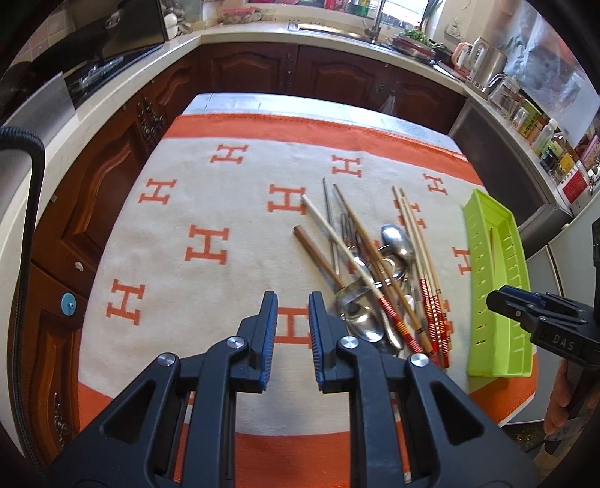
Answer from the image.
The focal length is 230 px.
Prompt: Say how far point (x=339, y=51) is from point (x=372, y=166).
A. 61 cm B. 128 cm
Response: A. 61 cm

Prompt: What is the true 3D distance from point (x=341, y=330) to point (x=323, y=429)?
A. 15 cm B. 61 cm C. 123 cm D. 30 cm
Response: A. 15 cm

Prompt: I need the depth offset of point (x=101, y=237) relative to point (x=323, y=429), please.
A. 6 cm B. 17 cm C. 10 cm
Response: B. 17 cm

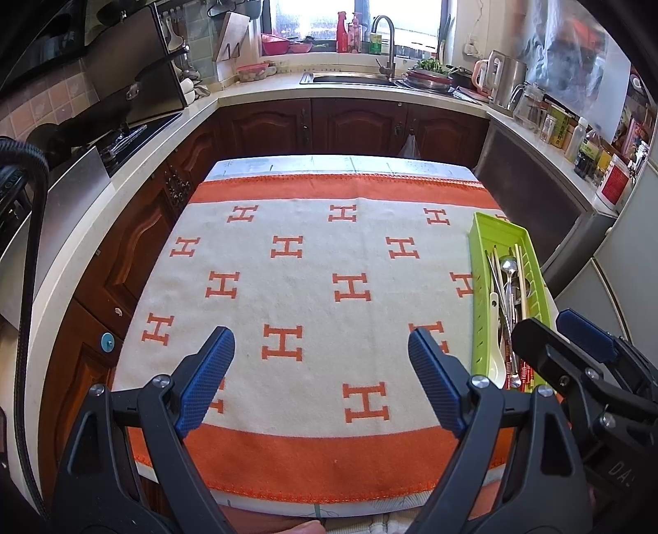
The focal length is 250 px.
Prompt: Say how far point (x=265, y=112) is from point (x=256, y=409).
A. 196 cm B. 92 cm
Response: B. 92 cm

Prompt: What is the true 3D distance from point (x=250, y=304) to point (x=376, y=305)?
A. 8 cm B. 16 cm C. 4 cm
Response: B. 16 cm

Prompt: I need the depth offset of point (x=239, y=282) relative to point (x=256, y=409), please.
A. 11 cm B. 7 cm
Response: A. 11 cm

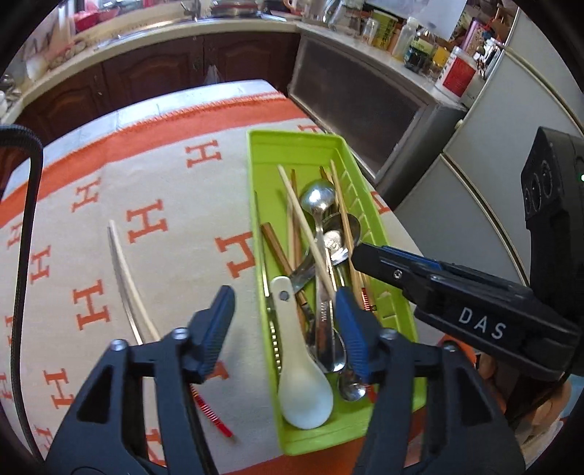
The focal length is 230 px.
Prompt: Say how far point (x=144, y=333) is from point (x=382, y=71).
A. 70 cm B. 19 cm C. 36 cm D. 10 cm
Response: A. 70 cm

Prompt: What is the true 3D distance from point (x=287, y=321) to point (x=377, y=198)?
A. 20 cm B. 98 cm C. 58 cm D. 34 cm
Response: A. 20 cm

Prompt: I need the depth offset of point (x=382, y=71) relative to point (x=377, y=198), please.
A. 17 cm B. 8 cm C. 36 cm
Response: A. 17 cm

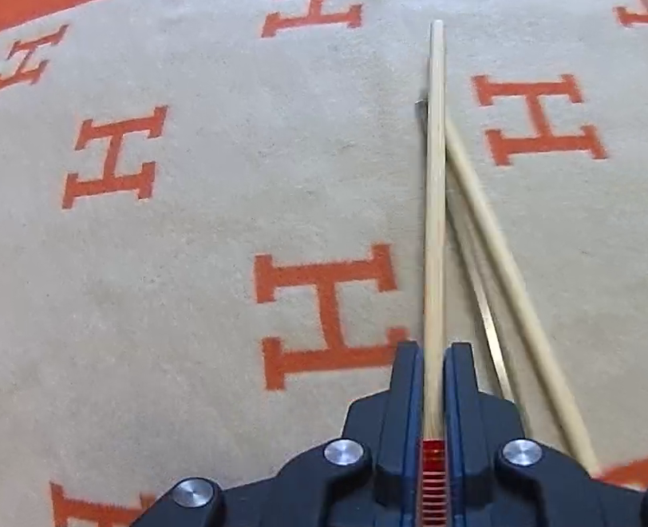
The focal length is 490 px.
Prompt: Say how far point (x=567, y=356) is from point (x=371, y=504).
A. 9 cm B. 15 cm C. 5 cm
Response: A. 9 cm

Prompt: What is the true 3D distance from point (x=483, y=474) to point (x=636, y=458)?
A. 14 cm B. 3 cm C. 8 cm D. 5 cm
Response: C. 8 cm

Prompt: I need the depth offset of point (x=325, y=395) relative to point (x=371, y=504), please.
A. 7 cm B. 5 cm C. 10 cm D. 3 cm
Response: A. 7 cm

